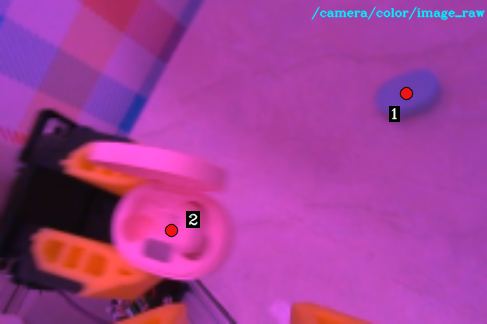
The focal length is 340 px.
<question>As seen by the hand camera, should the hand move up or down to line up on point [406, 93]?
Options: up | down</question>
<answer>up</answer>
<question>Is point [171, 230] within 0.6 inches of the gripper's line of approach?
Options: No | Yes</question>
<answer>No</answer>
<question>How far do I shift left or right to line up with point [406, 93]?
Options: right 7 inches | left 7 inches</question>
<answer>right 7 inches</answer>
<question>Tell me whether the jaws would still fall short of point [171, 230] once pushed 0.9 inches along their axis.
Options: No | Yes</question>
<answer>Yes</answer>
